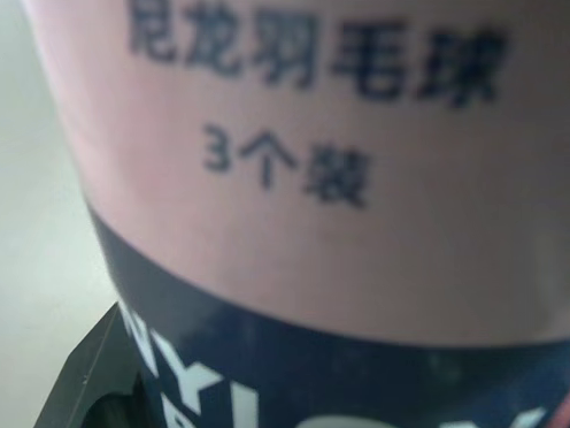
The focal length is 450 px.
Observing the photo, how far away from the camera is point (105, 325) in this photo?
0.226ft

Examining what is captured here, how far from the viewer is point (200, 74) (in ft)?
0.14

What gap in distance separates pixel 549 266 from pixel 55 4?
5.7 cm

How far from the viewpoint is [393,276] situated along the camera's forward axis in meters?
0.05

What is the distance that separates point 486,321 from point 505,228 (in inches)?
0.46

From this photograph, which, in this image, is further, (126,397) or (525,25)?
(126,397)

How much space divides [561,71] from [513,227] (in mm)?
14

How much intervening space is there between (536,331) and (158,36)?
5.0 cm

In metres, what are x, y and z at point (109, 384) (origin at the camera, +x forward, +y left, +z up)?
(0.060, 0.024, -0.023)

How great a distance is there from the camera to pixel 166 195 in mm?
49

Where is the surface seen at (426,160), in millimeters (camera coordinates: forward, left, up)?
(41, -13, 5)

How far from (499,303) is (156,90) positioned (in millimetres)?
41

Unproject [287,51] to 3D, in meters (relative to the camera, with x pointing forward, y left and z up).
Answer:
(0.039, 0.000, 0.014)

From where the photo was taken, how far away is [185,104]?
0.04 m

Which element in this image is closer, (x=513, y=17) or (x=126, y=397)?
(x=513, y=17)

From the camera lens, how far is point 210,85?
42 mm

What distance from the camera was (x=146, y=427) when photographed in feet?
0.21

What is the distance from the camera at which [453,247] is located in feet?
0.14

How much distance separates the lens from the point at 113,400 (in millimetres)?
59
